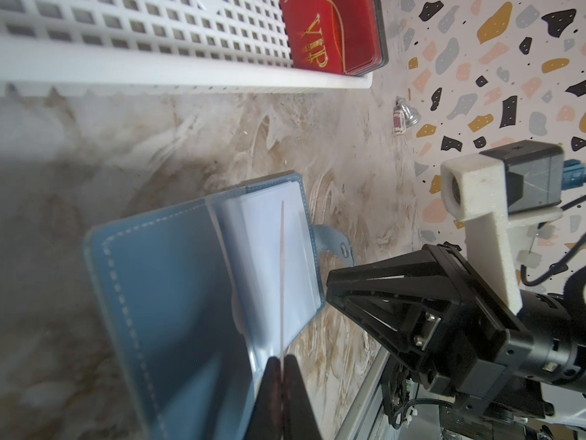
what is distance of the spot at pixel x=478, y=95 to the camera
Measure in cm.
55.3 centimetres
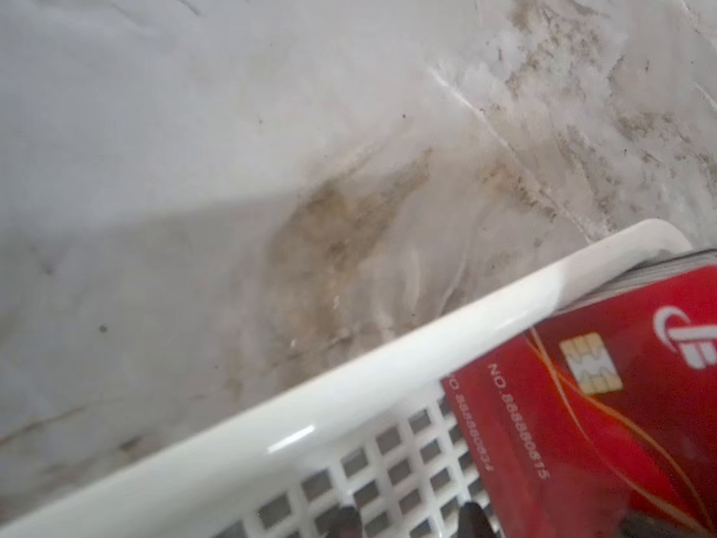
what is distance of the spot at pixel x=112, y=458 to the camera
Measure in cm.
8.6 centimetres
